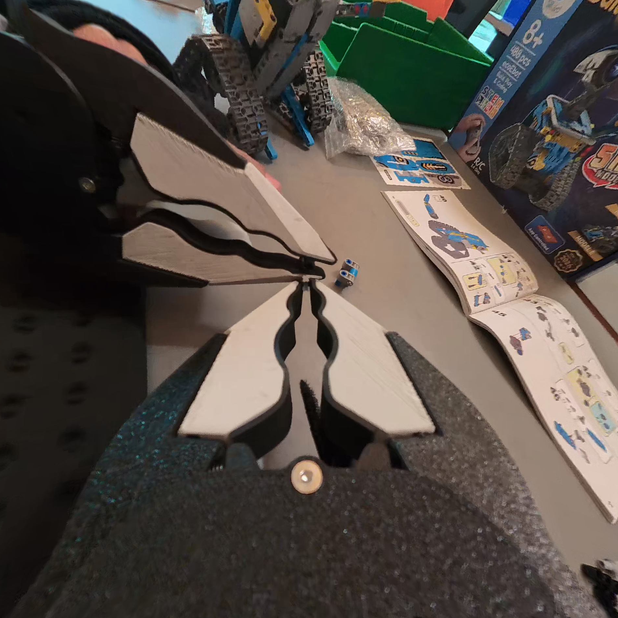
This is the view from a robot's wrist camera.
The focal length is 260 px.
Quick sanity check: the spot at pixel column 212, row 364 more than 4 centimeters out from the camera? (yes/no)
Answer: Yes.
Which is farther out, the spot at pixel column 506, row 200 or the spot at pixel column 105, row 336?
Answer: Seen from the camera, of the spot at pixel column 506, row 200 and the spot at pixel column 105, row 336 the further one is the spot at pixel column 506, row 200.
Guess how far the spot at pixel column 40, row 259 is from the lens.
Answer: Relative to the camera, the spot at pixel column 40, row 259 sits at a depth of 15 centimeters.
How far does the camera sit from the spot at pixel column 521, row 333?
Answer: The spot at pixel column 521, row 333 appears at a camera distance of 26 centimeters.
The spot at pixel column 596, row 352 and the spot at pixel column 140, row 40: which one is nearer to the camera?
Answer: Of the spot at pixel column 596, row 352 and the spot at pixel column 140, row 40, the one in front from the camera's view is the spot at pixel column 140, row 40.
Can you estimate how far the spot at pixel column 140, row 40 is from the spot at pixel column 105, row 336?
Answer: The Euclidean distance from the spot at pixel column 105, row 336 to the spot at pixel column 140, row 40 measures 16 centimeters.
